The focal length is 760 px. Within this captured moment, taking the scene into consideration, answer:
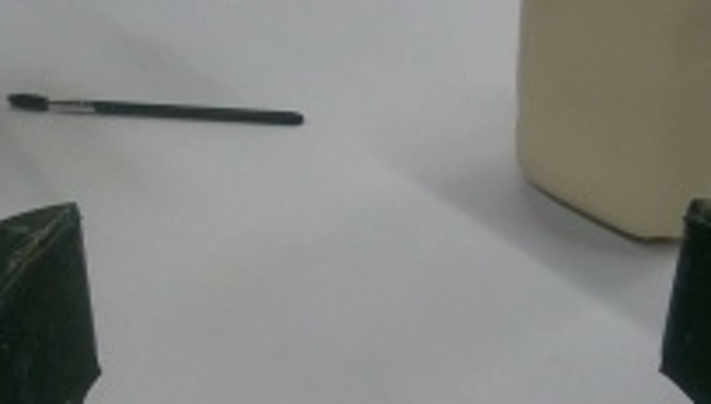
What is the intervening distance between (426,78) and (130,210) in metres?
0.167

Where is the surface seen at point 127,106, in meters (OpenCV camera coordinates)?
(-0.120, -0.050, 0.400)

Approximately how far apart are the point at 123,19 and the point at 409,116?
9.41 inches

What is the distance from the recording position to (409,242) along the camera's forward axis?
0.957 feet

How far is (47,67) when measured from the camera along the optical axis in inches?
18.02

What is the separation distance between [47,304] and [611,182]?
222 mm

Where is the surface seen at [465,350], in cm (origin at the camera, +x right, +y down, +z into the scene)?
(3.5, 4.8, 24.3)

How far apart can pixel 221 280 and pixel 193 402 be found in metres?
0.059

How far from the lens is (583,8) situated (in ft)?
0.814

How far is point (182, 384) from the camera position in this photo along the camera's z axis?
0.795ft

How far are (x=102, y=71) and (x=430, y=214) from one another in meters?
0.242

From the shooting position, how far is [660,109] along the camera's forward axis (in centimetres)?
24.4

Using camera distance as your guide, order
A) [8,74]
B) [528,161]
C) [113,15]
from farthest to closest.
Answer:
[113,15] → [8,74] → [528,161]

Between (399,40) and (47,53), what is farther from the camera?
(47,53)

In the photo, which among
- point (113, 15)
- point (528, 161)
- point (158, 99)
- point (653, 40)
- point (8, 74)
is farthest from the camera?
point (113, 15)

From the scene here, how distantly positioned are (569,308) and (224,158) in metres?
0.176

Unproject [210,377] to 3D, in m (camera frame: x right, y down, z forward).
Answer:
(-0.048, 0.058, 0.244)

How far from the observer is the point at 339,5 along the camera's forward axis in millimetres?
491

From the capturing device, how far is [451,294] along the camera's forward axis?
26.5 centimetres

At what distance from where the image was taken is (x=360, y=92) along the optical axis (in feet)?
1.296

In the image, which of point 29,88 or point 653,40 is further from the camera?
point 29,88

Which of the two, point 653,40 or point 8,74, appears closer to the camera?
point 653,40

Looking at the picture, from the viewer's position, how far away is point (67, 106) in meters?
0.409
